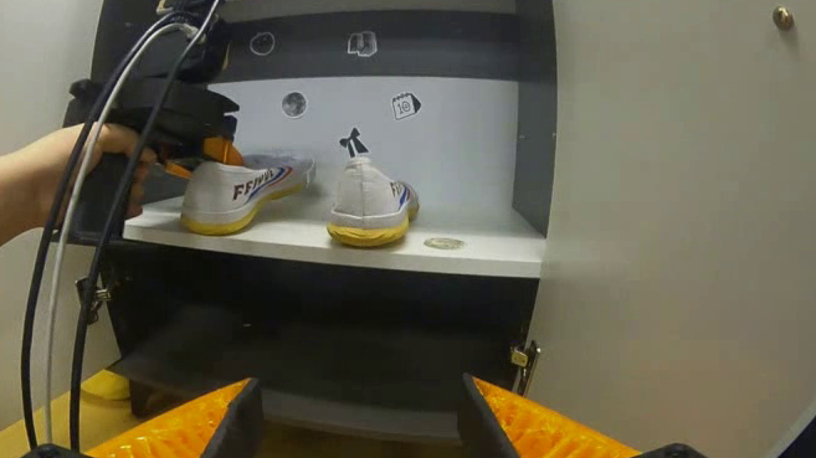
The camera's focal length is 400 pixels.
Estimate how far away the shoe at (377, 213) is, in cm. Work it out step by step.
Physical size ≈ 7.0 cm
Edges: (337, 189), (406, 230)
Size in pixels = √((406 - 337)² + (230 - 189)²) = 80 px
Depth = focal length · physical size / size in pixels = 400 · 7.0 / 80 = 35.0 cm
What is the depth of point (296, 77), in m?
0.57
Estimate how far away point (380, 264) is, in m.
0.33
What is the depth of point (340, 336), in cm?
50.8
